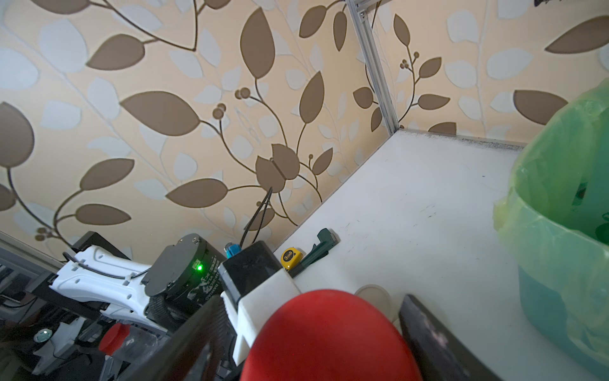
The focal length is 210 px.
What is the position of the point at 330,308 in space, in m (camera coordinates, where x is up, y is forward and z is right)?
(-0.044, 0.082, 0.008)

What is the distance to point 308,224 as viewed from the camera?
0.71 m

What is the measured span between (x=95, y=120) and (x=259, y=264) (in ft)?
1.93

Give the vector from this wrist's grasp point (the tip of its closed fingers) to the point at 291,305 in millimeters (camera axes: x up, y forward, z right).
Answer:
(5, -8, -8)

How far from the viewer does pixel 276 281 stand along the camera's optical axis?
0.431 ft

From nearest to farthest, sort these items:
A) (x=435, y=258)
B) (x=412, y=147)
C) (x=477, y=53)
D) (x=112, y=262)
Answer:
1. (x=112, y=262)
2. (x=435, y=258)
3. (x=477, y=53)
4. (x=412, y=147)

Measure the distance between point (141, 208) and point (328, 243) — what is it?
50.7cm

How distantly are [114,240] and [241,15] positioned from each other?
24.87 inches

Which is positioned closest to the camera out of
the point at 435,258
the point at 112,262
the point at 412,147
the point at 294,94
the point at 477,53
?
the point at 112,262

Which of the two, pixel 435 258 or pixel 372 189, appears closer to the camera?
pixel 435 258

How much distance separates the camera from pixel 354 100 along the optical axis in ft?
2.52

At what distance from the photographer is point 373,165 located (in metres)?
0.76

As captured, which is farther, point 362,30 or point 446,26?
point 362,30

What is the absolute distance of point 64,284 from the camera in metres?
0.29

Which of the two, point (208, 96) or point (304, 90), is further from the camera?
point (304, 90)

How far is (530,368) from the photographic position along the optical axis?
0.953ft

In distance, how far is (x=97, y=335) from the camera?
39.28 inches

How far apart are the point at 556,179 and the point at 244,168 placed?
63.5 centimetres

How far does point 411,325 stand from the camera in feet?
0.26

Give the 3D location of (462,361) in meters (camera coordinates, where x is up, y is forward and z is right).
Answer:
(-0.045, 0.058, 0.042)

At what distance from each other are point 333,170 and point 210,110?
0.45 meters

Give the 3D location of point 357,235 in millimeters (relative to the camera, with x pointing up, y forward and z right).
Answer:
(-125, 585, 133)

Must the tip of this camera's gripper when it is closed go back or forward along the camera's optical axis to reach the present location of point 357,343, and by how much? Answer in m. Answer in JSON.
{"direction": "back", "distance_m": 0.022}

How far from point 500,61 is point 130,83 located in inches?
33.08

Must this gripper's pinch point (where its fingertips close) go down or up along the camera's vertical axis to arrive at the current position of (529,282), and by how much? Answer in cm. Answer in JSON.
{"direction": "down", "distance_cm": 5.4}

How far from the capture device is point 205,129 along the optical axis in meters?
0.58

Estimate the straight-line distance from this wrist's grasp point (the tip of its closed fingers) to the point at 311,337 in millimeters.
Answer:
20
